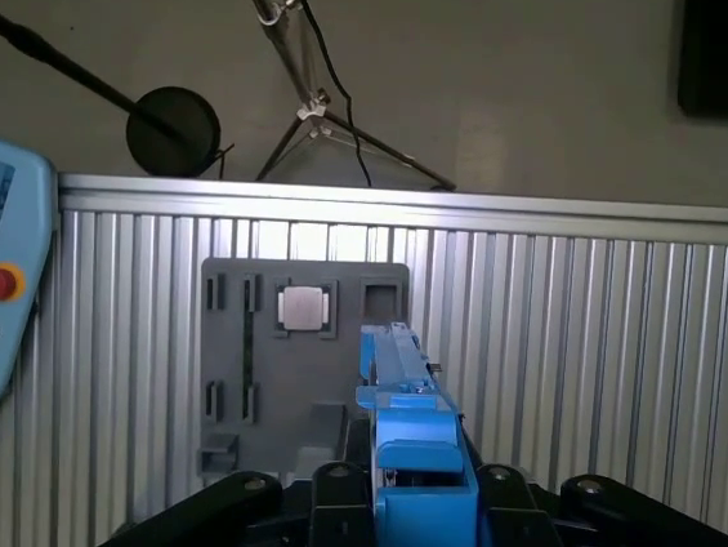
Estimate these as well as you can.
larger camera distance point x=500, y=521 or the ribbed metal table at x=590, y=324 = ribbed metal table at x=590, y=324
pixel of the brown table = not in frame
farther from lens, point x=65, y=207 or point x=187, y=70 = point x=187, y=70
